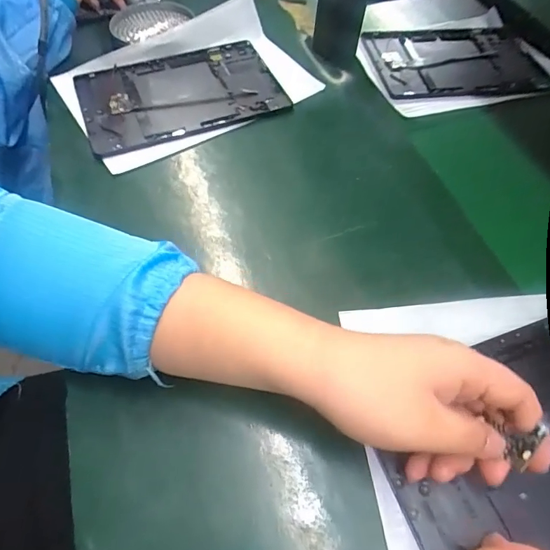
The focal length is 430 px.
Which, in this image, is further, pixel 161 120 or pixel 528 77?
pixel 528 77

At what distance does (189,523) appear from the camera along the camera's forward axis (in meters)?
0.292

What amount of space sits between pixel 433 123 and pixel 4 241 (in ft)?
1.593

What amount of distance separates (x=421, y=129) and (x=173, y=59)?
12.94 inches

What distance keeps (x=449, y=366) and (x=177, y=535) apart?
209mm

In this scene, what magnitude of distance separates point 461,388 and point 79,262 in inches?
10.55

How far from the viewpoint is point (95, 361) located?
0.302m

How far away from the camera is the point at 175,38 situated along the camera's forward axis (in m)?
0.557

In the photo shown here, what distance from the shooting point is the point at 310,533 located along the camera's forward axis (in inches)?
11.24

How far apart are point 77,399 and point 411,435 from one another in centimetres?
23.3

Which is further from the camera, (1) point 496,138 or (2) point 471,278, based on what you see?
(1) point 496,138

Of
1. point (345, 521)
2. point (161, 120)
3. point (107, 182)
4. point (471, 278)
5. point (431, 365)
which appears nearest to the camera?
point (431, 365)

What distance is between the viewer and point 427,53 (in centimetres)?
61.7

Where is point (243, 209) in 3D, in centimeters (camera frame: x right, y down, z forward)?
(-3.2, -6.6, 43.1)

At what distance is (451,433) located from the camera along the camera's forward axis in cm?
24.5

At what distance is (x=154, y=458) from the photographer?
31.0 cm

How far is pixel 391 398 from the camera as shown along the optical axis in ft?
0.823

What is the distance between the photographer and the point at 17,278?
0.302 metres

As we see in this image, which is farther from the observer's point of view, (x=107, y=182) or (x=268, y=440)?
(x=107, y=182)

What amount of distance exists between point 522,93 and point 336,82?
258 mm

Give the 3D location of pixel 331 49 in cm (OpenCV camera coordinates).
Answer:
(7.5, -29.9, 57.1)

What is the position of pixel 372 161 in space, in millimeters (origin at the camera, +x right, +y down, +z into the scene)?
(104, -121, 463)

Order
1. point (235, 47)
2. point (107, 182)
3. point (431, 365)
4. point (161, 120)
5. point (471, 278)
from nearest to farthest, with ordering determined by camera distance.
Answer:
point (431, 365), point (471, 278), point (107, 182), point (161, 120), point (235, 47)
